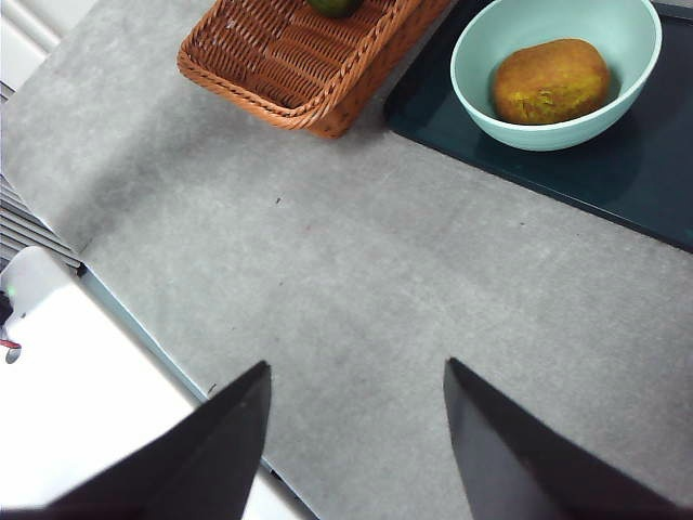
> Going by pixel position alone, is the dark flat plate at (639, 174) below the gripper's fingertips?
No.
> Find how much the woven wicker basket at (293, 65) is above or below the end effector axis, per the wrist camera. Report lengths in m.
Estimate: 0.075 meters up.
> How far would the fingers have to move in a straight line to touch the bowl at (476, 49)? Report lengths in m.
0.285 meters, roughly.
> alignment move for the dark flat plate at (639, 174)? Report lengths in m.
0.176 meters to the right and 0.010 meters up, then it's aligned.
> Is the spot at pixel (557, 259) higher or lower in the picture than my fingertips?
In the picture, the spot at pixel (557, 259) appears higher than the fingertips.
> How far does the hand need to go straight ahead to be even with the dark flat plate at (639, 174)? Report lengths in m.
Roughly 0.198 meters ahead of the tips.
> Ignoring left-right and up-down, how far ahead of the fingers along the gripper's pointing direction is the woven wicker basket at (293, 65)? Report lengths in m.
0.385 meters.
